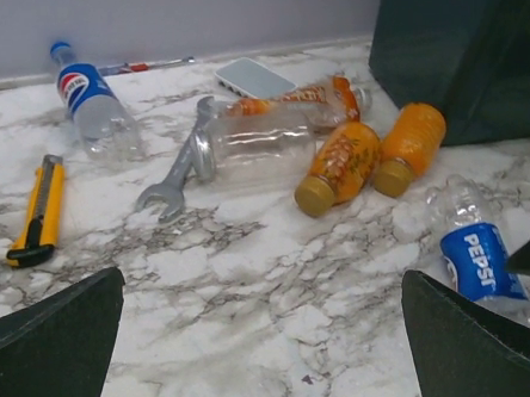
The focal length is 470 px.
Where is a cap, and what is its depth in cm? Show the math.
Location: (315, 194)
Edge pixels: (300, 182), (327, 209)
Apparent span = √((327 - 300)² + (209 - 182)²) = 38 px
True span ≈ 4.0 cm
Distance = focal length × true span / apparent span = 470 × 4.0 / 38 = 49.5 cm
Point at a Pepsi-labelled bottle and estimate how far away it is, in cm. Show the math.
Location: (108, 131)
Edge pixels: (69, 113), (113, 94)
Apparent span = √((113 - 69)² + (113 - 94)²) = 48 px
True span ≈ 5.2 cm
Distance = focal length × true span / apparent span = 470 × 5.2 / 48 = 50.9 cm
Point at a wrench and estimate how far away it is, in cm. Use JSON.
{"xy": [168, 192], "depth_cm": 50.1}
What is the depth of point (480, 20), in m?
0.478
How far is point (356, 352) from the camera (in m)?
0.409
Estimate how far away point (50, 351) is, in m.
0.103
